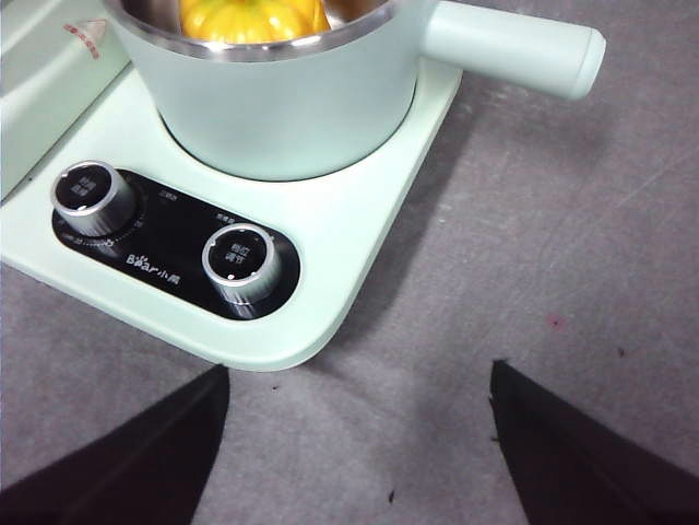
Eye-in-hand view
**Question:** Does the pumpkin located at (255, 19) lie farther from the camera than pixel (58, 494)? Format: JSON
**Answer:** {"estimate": true}

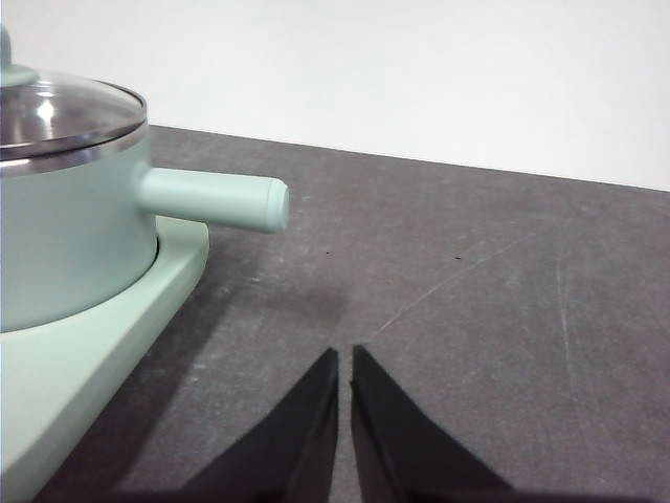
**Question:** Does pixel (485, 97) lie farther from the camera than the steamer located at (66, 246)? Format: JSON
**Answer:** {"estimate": true}

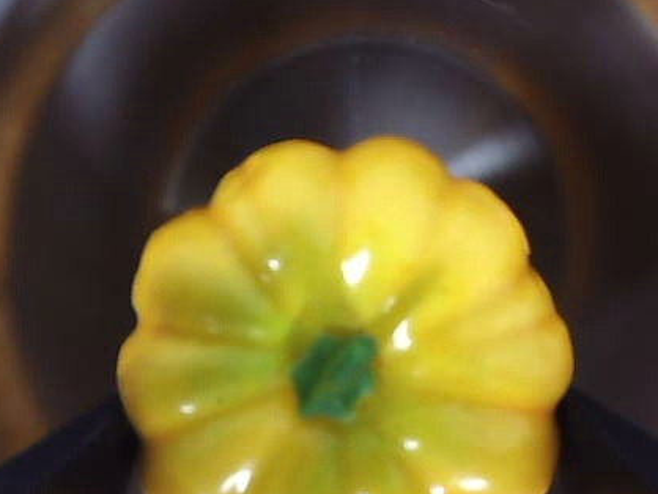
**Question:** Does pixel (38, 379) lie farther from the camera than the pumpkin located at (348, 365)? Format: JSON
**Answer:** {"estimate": true}

